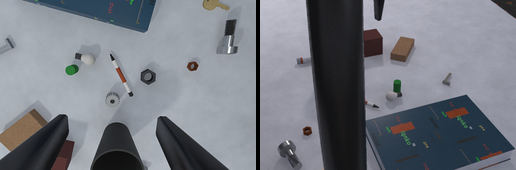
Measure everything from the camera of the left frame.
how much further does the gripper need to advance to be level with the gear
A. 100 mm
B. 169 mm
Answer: B
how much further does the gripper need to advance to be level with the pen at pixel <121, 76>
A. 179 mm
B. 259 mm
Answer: A
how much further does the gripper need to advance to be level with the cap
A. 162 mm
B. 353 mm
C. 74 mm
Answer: A
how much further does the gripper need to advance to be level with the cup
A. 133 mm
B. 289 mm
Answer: A
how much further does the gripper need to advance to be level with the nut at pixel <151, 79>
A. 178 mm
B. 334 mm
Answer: A
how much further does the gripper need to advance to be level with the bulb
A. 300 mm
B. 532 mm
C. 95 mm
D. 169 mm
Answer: D
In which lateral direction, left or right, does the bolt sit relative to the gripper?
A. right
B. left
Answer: A
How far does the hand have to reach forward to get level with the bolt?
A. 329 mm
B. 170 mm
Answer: B
